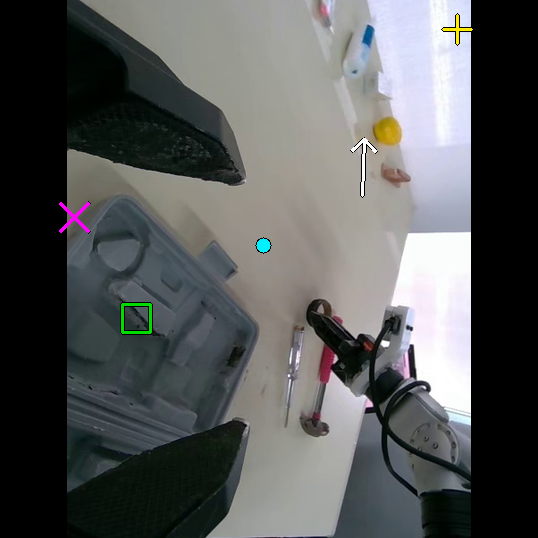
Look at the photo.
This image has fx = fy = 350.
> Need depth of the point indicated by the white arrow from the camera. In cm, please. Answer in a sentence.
It's about 63.2 cm away.
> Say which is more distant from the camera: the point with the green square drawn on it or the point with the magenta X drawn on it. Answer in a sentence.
That would be the point with the green square drawn on it.
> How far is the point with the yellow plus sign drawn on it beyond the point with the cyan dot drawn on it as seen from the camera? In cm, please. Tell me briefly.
Around 20.8 cm, I think.
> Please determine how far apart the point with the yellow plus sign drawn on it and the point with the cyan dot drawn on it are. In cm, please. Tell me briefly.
54.1 cm or so.
